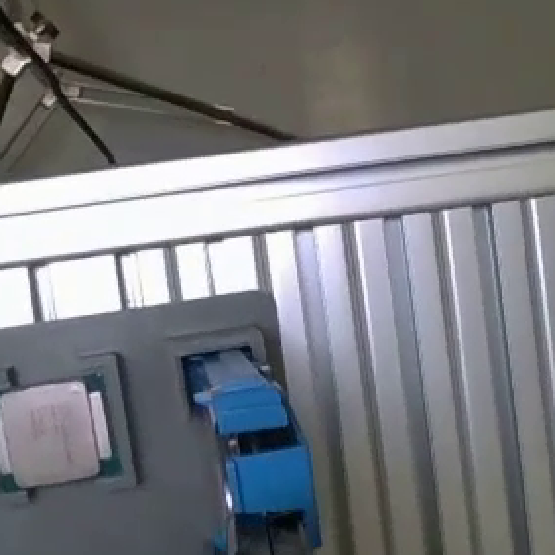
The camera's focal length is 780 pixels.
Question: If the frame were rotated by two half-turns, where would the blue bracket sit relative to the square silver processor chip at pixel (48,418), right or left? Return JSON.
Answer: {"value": "right"}

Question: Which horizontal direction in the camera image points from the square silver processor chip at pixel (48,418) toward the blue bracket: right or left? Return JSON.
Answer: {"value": "right"}

